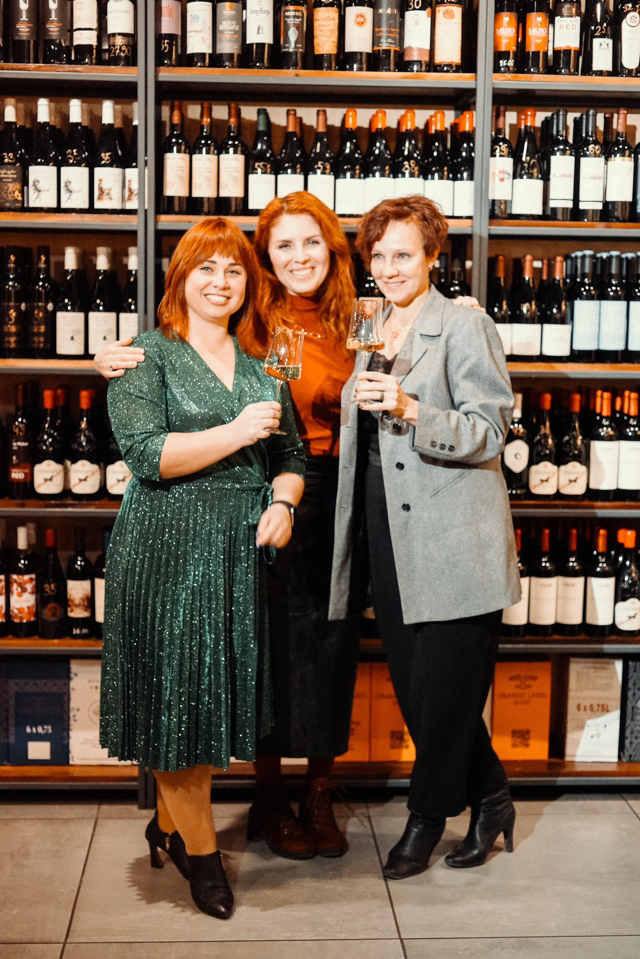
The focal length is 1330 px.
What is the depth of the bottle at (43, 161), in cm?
370.5
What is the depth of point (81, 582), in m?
3.728
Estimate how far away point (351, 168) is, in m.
3.621
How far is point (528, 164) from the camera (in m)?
3.642
